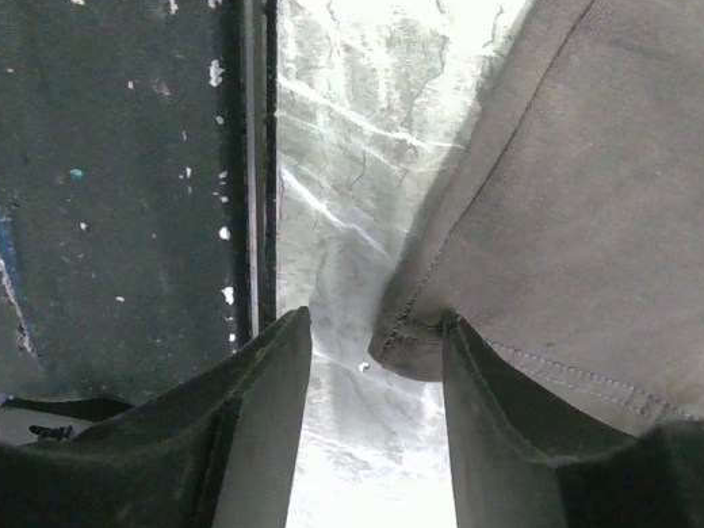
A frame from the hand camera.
How far is it from the spot at pixel column 237, row 306 over to the spot at pixel column 148, row 420? Report lengths in mm. -> 82 mm.
dist the spot at pixel column 574, row 107 to the spot at pixel column 283, row 184? Report lengths in mm. -> 66 mm.
Checking: how far is the spot at pixel column 329, row 455 from my camera right now? Report lengths in mm. -> 201 mm.
Distance of the spot at pixel column 283, row 184 from the lens? Report lengths in mm. -> 137 mm.
What's the depth to the spot at pixel column 237, row 306? Report lengths in mm. -> 163 mm.
Estimate the distance between the camera and the spot at pixel column 226, row 178. Report lengths in mm. -> 138 mm.
Length of the straight line joining the spot at pixel column 329, row 455 and the spot at pixel column 226, row 178? Report lengths in mm. -> 108 mm.
Give me the range from the camera to the spot at pixel column 574, row 107. Report lengths in mm. -> 114 mm.
